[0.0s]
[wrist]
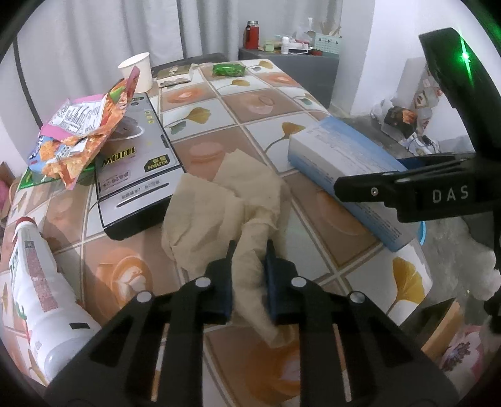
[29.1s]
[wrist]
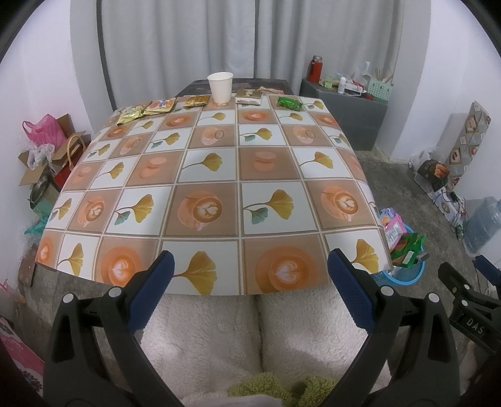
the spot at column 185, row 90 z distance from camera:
80cm.
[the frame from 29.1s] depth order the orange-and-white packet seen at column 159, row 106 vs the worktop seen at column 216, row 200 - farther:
The orange-and-white packet.
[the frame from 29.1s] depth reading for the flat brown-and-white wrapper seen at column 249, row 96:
49cm.
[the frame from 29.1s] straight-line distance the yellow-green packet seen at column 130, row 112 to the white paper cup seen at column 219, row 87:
29cm.
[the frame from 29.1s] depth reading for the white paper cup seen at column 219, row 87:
47cm.
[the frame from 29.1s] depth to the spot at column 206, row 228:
23cm.
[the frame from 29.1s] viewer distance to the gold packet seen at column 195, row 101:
51cm.
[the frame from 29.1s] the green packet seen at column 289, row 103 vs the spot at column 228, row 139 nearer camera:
The spot at column 228, row 139.
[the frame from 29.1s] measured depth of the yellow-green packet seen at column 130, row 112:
47cm.
